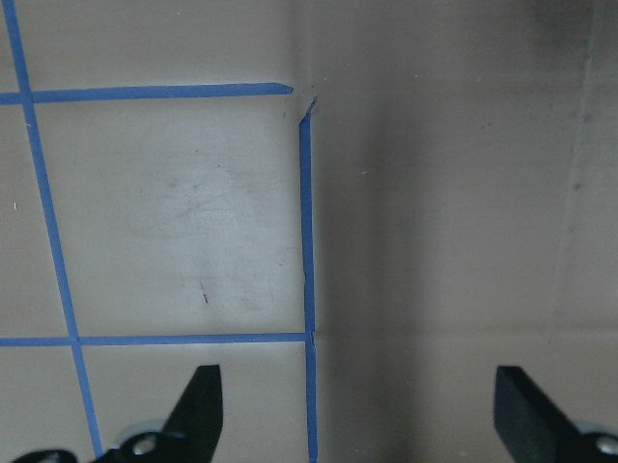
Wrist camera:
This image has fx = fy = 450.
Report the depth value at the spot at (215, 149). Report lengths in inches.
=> ~15.7 in
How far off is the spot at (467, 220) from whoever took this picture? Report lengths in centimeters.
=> ~41.5 cm
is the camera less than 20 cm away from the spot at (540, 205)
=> No
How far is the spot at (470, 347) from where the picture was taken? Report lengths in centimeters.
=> ~45.6 cm
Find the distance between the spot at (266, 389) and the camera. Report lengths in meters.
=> ~0.473 m
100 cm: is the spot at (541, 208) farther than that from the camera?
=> No
